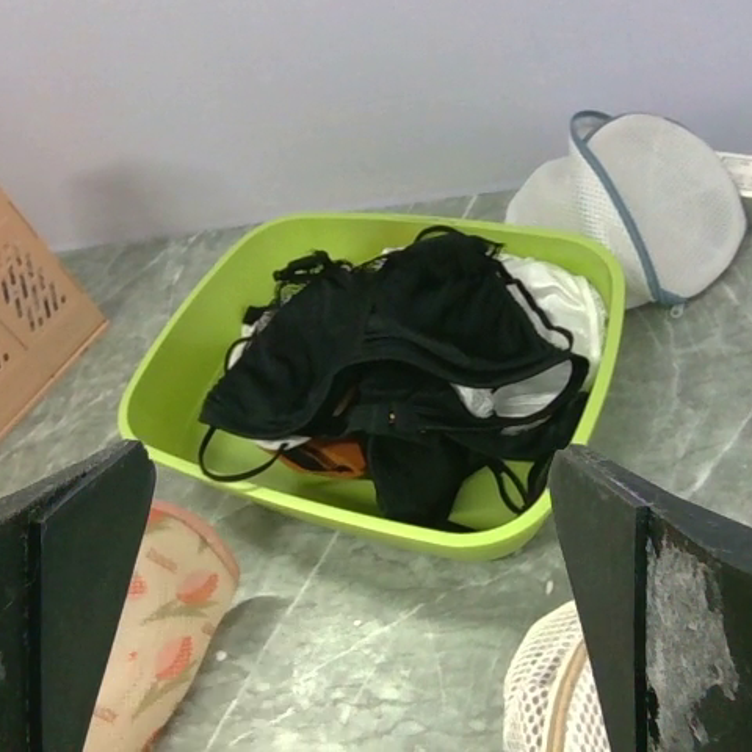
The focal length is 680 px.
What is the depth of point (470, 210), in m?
0.702
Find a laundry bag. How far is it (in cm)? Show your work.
Position in the image: (652, 223)
Edges: (569, 155), (725, 266)
Size in the image = sqrt((725 - 569)^2 + (266 - 155)^2) = 191 px
Physical size: about 16.0 cm
Depth = focal length * physical size / size in the image = 680 * 16.0 / 191 = 57.0 cm
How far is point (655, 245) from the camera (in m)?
0.541
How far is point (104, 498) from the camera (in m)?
0.123
